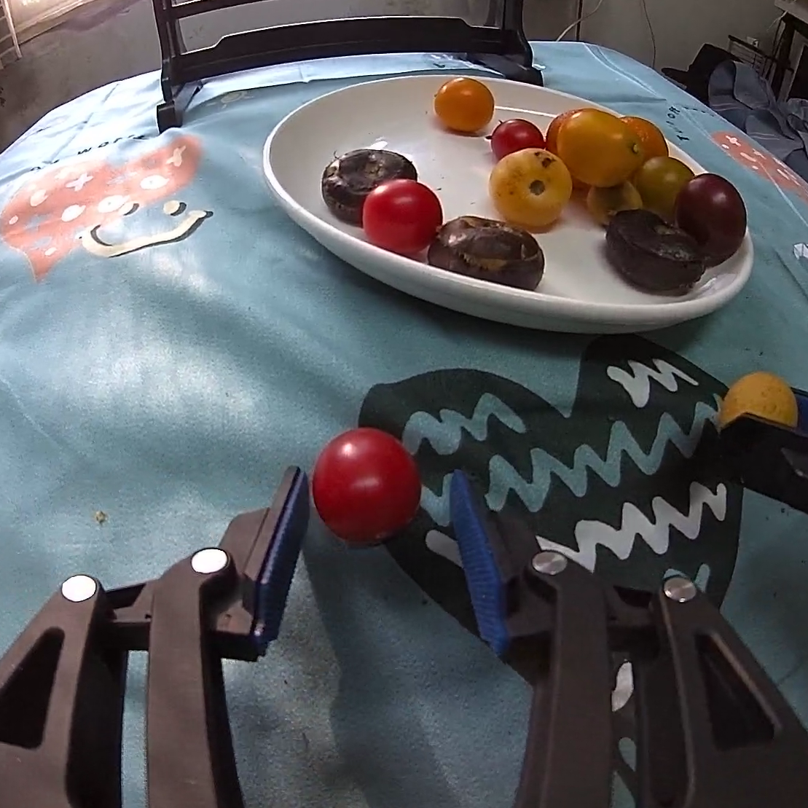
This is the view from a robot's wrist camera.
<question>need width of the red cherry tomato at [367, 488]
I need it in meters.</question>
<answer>Roughly 0.029 meters.</answer>
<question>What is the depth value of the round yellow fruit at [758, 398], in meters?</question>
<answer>About 0.087 meters.</answer>
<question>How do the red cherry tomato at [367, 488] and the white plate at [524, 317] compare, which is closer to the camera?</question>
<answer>The red cherry tomato.</answer>
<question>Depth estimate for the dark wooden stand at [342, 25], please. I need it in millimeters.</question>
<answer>Depth: 343 millimeters.</answer>
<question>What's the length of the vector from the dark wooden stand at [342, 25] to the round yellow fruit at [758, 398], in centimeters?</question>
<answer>Just about 44.4 centimeters.</answer>
